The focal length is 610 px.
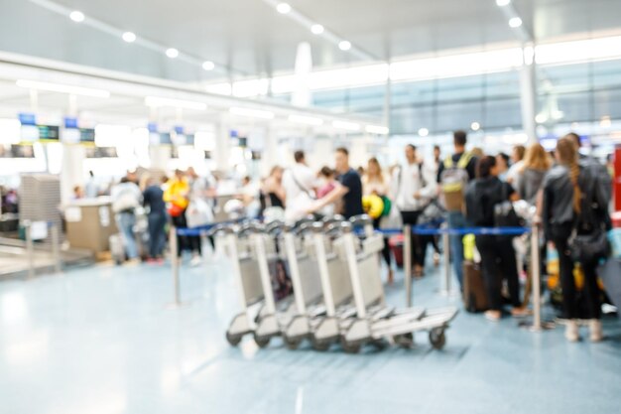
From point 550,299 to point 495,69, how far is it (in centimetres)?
908

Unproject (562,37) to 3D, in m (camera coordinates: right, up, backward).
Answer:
(5.24, 3.52, -12.55)

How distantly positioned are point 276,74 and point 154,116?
4.87 metres

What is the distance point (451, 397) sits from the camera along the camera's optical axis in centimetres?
369

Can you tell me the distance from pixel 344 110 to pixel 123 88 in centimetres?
942

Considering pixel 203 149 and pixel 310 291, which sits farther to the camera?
pixel 203 149

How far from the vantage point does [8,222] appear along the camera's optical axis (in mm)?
11672

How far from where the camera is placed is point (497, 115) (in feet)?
48.7

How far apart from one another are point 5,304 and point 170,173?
35.9 feet

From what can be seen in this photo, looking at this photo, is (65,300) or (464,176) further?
(65,300)

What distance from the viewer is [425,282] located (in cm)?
752

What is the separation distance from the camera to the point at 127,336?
18.4 ft

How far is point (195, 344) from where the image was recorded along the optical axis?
521cm

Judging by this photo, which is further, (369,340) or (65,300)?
(65,300)

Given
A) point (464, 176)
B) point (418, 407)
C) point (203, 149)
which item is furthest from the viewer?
point (203, 149)

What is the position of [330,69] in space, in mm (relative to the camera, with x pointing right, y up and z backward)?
(534, 3592, -15883)

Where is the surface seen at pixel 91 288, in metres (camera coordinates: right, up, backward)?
(-3.00, -1.12, -8.30)

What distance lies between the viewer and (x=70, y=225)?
11219 millimetres

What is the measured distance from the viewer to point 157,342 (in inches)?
211

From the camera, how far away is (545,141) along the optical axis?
13000mm

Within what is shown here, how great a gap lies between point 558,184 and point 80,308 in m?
5.29

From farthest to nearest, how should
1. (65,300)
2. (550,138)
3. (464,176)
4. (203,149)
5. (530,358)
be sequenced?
1. (203,149)
2. (550,138)
3. (65,300)
4. (464,176)
5. (530,358)

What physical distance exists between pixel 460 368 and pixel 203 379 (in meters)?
1.80
